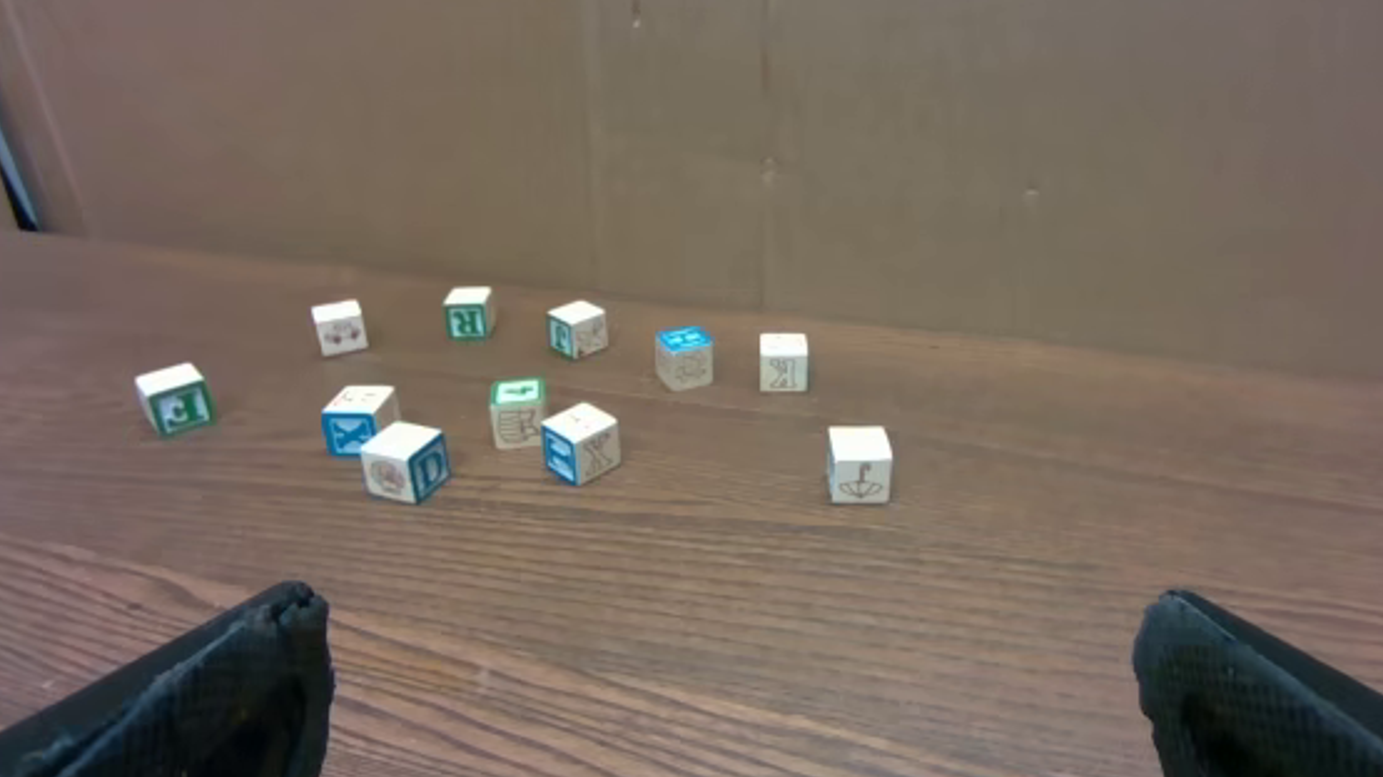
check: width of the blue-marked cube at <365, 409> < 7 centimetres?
Yes
